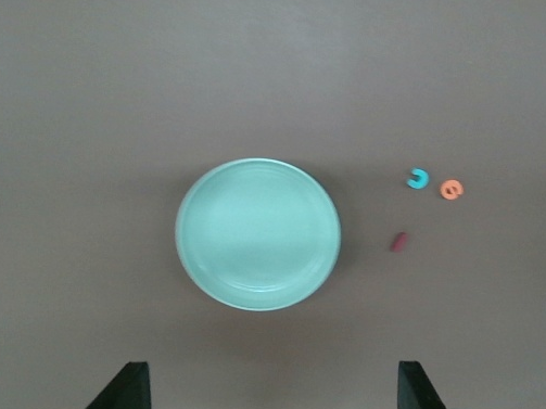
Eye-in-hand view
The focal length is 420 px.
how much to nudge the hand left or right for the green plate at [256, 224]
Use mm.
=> left 47
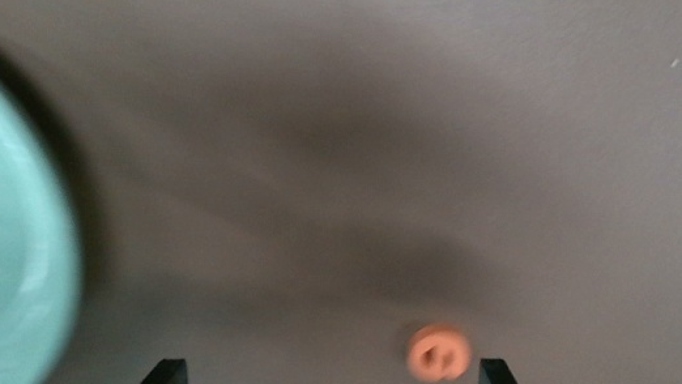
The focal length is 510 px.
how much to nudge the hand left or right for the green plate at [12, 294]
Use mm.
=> left 137
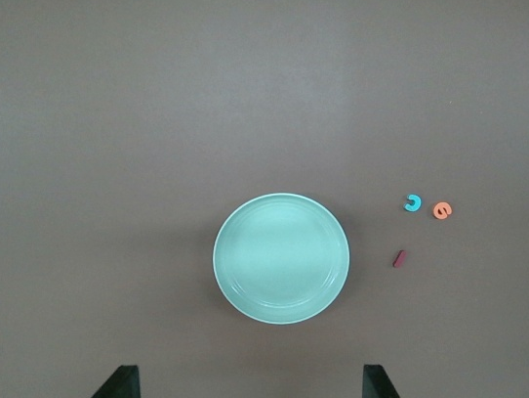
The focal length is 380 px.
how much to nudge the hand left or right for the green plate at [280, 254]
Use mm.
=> right 16
